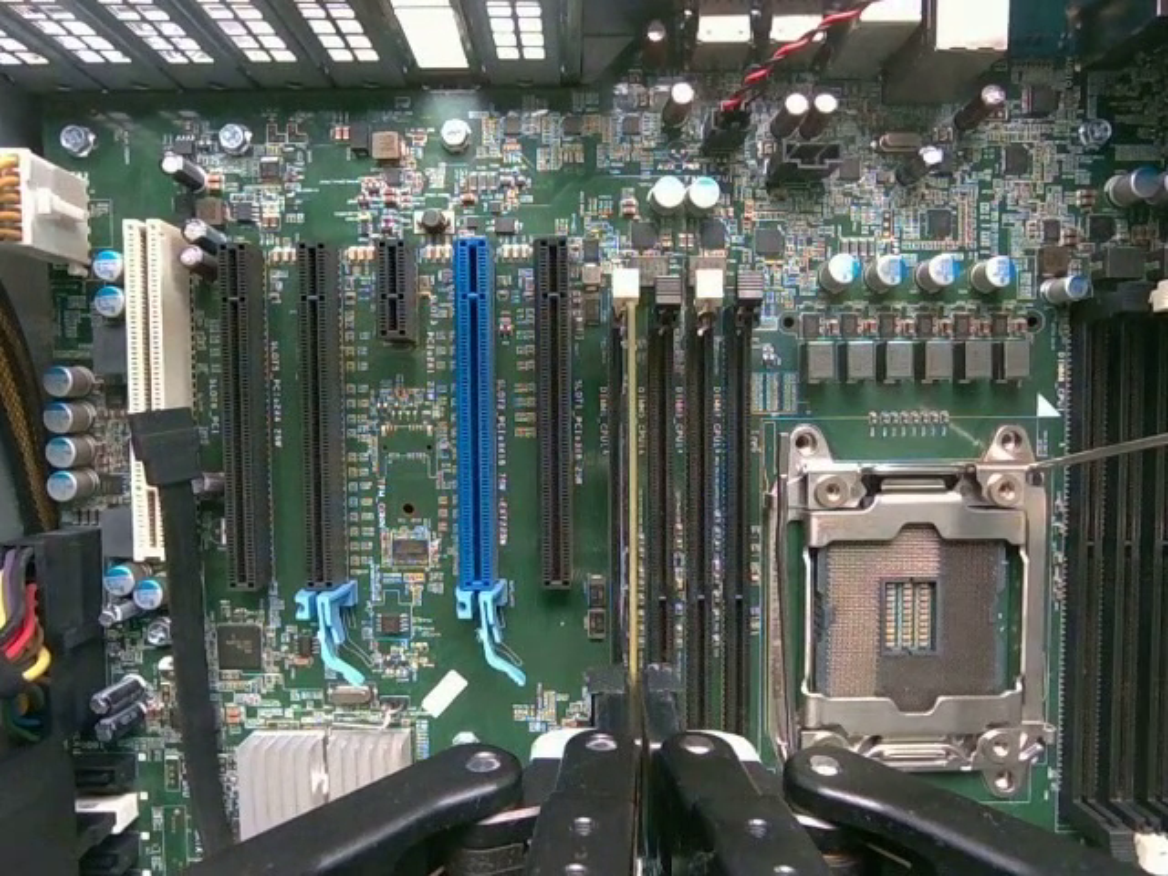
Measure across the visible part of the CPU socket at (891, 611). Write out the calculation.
Physical size ≈ 7.7 cm
Edge pixels: (769, 611), (1046, 611)
Size in pixels = 1046 - 769 = 277 px
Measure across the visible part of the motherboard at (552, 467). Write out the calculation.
Physical size ≈ 27.3 cm
Edge pixels: (52, 487), (1066, 447)
Size in pixels = √((1066 - 52)² + (487 - 447)²) = 1015 px
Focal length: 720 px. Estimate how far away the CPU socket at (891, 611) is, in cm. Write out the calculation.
Depth = focal length × physical size / size in pixels = 720 × 7.7 / 277 = 20.0 cm
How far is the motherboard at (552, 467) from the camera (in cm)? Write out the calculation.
Depth = focal length × physical size / size in pixels = 720 × 27.3 / 1015 = 19.4 cm
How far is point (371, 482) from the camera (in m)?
0.20
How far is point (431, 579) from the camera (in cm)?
19.7
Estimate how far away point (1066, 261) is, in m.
0.19
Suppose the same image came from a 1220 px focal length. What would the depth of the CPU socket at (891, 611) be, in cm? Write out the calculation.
Depth = focal length × physical size / size in pixels = 1220 × 7.7 / 277 = 33.9 cm
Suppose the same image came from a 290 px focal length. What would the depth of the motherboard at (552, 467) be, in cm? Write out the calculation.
Depth = focal length × physical size / size in pixels = 290 × 27.3 / 1015 = 7.8 cm
